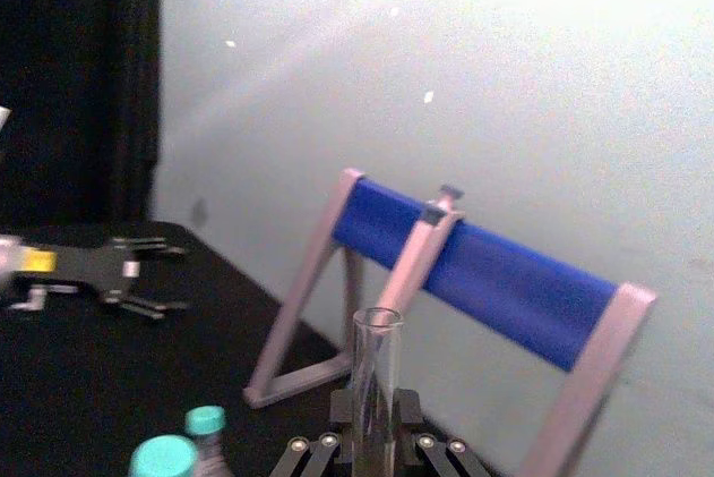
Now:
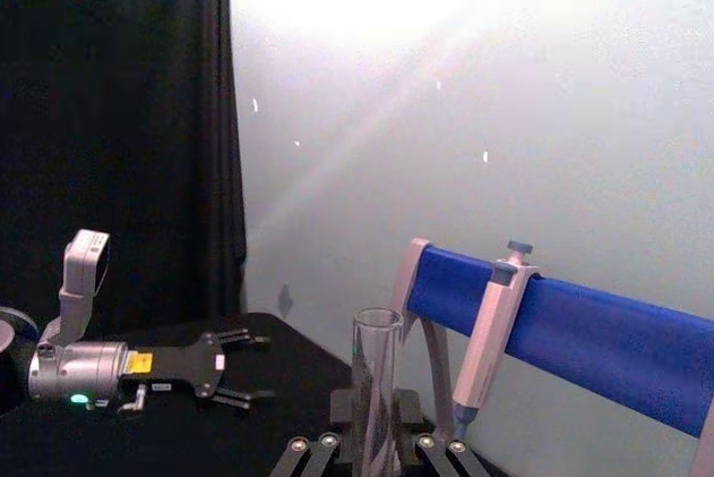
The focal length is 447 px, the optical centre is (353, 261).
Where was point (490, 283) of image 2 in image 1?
[419, 223]
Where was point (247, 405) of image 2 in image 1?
[157, 315]
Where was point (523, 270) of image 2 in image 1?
[451, 214]
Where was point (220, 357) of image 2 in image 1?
[130, 264]
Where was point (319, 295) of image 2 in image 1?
[239, 212]
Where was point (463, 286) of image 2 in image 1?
[391, 221]
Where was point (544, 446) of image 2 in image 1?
[438, 372]
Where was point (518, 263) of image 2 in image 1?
[448, 207]
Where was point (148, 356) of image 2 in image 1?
[48, 255]
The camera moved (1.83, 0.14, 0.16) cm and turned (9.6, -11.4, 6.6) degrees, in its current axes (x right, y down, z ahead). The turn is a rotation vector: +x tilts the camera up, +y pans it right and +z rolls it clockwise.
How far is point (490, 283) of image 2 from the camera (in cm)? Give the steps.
In image 1: (419, 223)
Lens distortion: small
Without the rotation = (419, 223) rotated by (-9.6, 11.4, -6.6) degrees = (513, 285)
Parallax in x = 513 − 490 = 23 px
Pixels from centre = 513 − 353 = 160 px
Depth = (focal length × move right − pixels from centre × move ahead) / parallax = (447 × 1.83 − 160 × 0.16) / 23 = (818.01 − 25.6) / 23 = 792.41 / 23 = 34.5 cm
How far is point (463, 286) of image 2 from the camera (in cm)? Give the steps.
In image 1: (391, 221)
Lens distortion: small
Without the rotation = (391, 221) rotated by (-9.6, 11.4, -6.6) degrees = (483, 287)
Parallax in x = 483 − 463 = 20 px
Pixels from centre = 483 − 353 = 130 px
Depth = (focal length × move right − pixels from centre × move ahead) / parallax = (447 × 1.83 − 130 × 0.16) / 20 = (818.01 − 20.8) / 20 = 797.21 / 20 = 39.9 cm
